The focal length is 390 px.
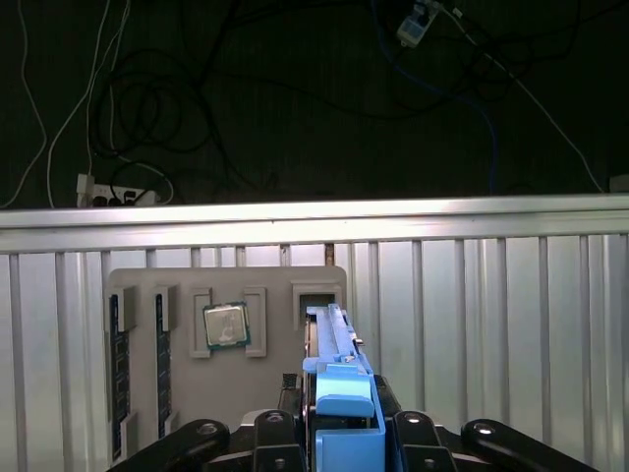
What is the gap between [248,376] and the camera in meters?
0.340

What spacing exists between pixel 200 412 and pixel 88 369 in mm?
109

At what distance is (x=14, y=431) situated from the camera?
342 mm

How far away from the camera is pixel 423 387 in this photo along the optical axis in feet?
1.174

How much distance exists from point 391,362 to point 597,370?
199 millimetres

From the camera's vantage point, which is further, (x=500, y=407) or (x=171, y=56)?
(x=171, y=56)

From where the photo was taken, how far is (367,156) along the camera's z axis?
1.199 m

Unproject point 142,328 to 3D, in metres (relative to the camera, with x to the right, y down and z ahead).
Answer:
(-0.149, 0.076, 0.334)

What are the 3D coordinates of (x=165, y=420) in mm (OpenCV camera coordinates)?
(-125, 150, 323)

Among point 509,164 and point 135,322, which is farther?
point 509,164

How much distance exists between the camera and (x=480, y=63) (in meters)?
1.204

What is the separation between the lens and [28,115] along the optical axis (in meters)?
1.163

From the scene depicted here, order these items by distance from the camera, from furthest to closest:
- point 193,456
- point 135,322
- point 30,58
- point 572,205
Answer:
point 30,58
point 572,205
point 135,322
point 193,456

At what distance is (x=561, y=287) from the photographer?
0.363 meters

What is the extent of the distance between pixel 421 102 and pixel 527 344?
3.285ft

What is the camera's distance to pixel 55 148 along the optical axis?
1165 mm

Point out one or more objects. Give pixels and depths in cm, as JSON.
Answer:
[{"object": "grey parts tray", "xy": [275, 291], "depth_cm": 34.0}, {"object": "disk", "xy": [332, 345], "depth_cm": 16.9}]

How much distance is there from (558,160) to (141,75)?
1.330m
